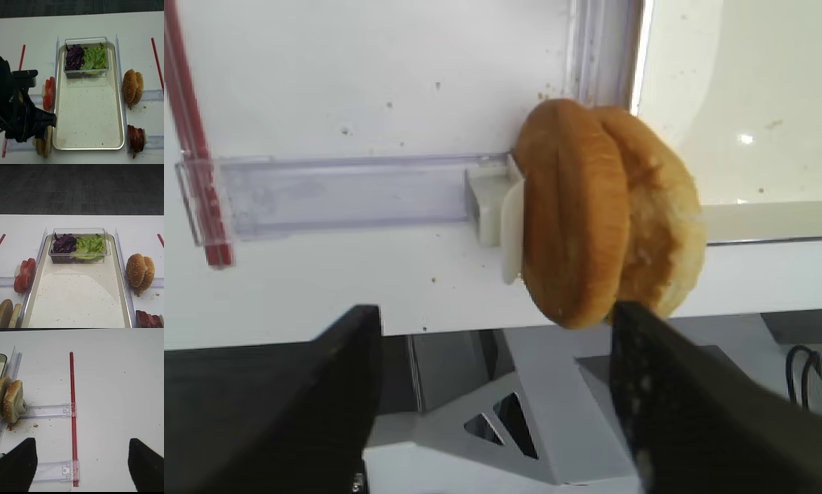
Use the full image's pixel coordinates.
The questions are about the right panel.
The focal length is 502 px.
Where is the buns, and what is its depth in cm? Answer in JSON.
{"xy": [607, 212], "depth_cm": 15.4}
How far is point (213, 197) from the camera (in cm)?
22.5
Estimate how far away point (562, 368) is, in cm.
52.7
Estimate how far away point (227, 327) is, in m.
0.255
